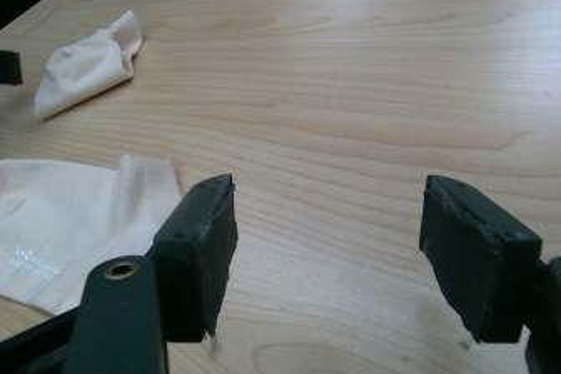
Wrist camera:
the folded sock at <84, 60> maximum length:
10.0 centimeters
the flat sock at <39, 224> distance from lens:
21.3 centimeters
